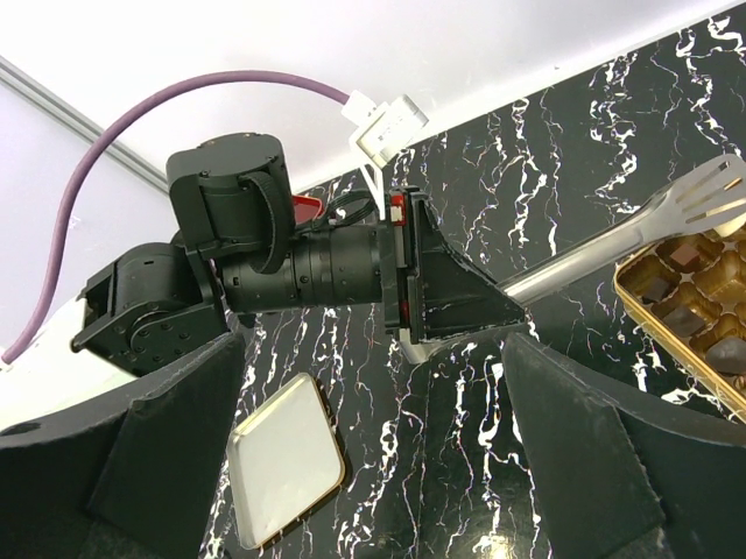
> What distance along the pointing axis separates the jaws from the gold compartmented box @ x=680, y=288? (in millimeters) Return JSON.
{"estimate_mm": 188}
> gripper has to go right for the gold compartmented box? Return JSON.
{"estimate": true}
